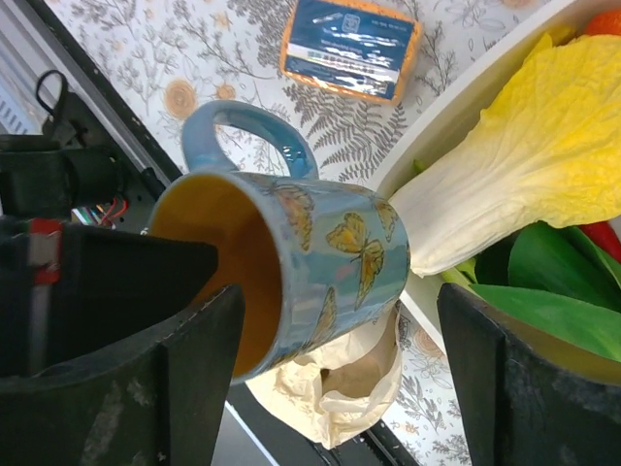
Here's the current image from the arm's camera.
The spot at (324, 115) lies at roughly 0.40 m from the camera.
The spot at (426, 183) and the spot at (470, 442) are 0.21 m apart.
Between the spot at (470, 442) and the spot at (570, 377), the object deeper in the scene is the spot at (470, 442).
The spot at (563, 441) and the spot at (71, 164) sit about 0.48 m from each other.
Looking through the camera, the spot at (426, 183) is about 0.29 m away.
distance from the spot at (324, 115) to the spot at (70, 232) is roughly 0.29 m
